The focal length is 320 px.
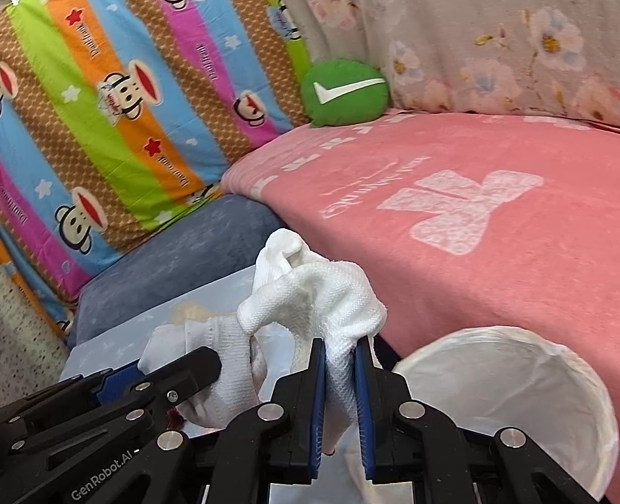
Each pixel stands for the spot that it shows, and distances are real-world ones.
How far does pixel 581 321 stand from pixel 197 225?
105.5cm

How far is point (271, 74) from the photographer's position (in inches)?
45.10

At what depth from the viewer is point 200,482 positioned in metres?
0.065

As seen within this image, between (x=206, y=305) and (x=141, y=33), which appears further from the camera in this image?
(x=141, y=33)

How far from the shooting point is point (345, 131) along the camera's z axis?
3.573 ft

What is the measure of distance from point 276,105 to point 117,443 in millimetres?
1305

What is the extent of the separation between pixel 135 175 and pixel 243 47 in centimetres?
61.0

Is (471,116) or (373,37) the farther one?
(373,37)

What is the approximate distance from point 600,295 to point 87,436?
42.9 cm

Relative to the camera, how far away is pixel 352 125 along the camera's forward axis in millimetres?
1186

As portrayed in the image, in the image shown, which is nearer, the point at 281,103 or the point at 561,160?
the point at 561,160

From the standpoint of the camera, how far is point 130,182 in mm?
979

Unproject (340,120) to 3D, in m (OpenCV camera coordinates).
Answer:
(0.110, -0.520, 1.210)

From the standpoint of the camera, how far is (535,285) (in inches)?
12.00

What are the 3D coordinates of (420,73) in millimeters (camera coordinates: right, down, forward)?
(367, -627, 960)

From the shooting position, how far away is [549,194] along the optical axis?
42.1cm

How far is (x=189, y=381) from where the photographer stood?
132 mm

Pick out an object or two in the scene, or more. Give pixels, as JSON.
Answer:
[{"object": "white sock", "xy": [318, 296]}]
